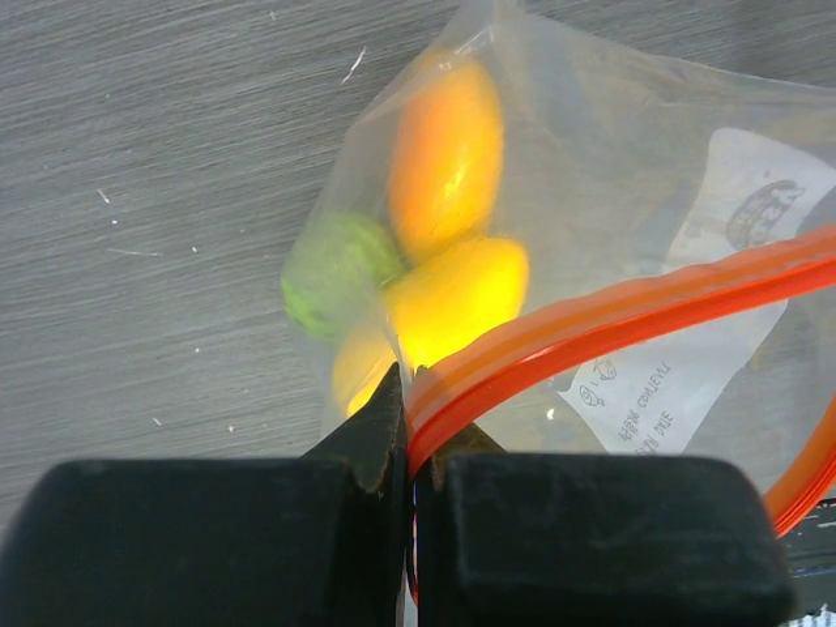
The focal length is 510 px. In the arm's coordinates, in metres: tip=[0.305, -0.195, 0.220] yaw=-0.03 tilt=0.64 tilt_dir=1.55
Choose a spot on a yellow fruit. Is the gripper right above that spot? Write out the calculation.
Yellow fruit: pixel (446, 173)
Spot straight below the gripper: (414, 282)
Gap right in the image ≈ 0.017 m
Gap up in the image ≈ 0.062 m
Image right, in the arm's axes = (cos(yaw), sin(yaw)) = (cos(-0.03), sin(-0.03)) = (1.000, -0.030)
Image up, in the arm's axes = (-sin(yaw), cos(yaw)) = (0.030, 1.000)
Move = gap right × image right + gap up × image up = 0.017 × (1.000, -0.030) + 0.062 × (0.030, 1.000) = (0.019, 0.061) m
Goal = tip + move = (0.305, -0.195) + (0.019, 0.061) = (0.324, -0.134) m
Length of the move = √(0.019² + 0.061²) = 0.064 m
Lined up (within 0.02 m)? 0.064 ≥ 0.02, so no
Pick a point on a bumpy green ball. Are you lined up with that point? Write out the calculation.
Bumpy green ball: pixel (344, 257)
Spot straight below the gripper: (414, 282)
Gap right in the image ≈ -0.046 m
Gap up in the image ≈ 0.009 m
Image right, in the arm's axes = (cos(yaw), sin(yaw)) = (cos(-0.03), sin(-0.03)) = (1.000, -0.030)
Image up, in the arm's axes = (-sin(yaw), cos(yaw)) = (0.030, 1.000)
Move = gap right × image right + gap up × image up = -0.046 × (1.000, -0.030) + 0.009 × (0.030, 1.000) = (-0.046, 0.010) m
Goal = tip + move = (0.305, -0.195) + (-0.046, 0.010) = (0.259, -0.185) m
Length of the move = √((-0.046)² + 0.010²) = 0.047 m
Lined up (within 0.02 m)? 0.047 ≥ 0.02, so no
